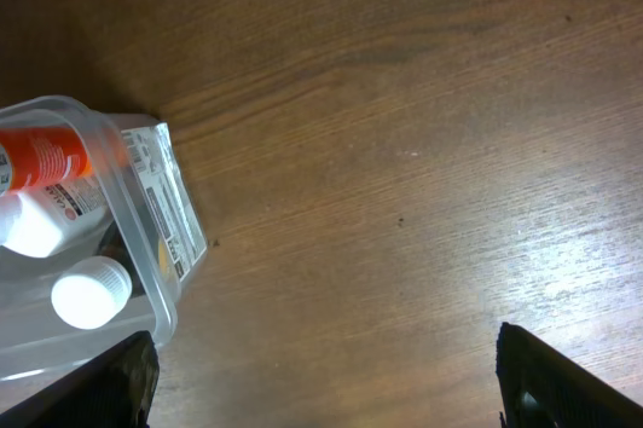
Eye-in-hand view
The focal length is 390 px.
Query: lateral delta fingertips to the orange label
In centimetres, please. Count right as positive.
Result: -11.5
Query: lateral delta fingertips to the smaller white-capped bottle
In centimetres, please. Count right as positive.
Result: -10.0
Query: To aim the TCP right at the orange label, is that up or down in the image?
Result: up
